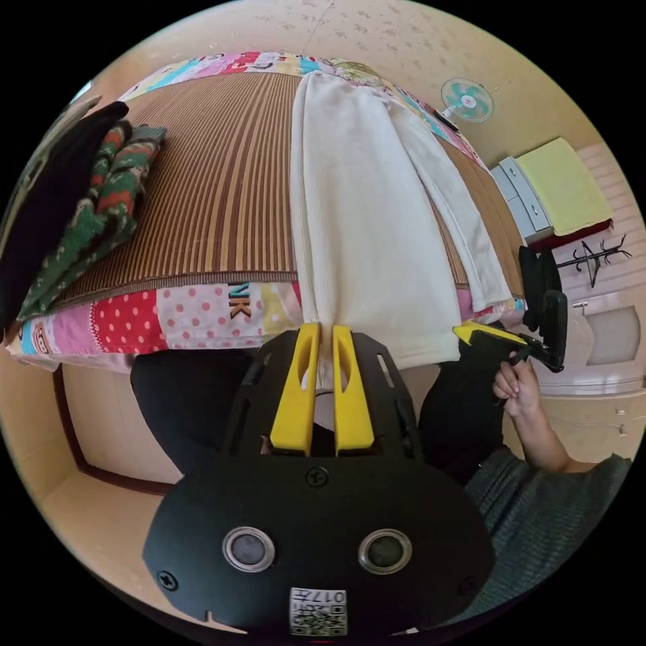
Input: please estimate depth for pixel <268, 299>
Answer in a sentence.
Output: It's 181 millimetres away.
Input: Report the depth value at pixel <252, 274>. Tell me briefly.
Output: Close to 170 millimetres.
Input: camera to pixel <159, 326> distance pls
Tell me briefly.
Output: Around 142 millimetres.
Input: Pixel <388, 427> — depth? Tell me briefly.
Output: 66 millimetres, roughly.
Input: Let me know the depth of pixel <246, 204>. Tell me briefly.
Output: About 174 millimetres from the camera.
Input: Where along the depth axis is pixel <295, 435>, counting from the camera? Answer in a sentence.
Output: That's 63 millimetres.
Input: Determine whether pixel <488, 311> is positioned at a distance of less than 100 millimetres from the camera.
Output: no
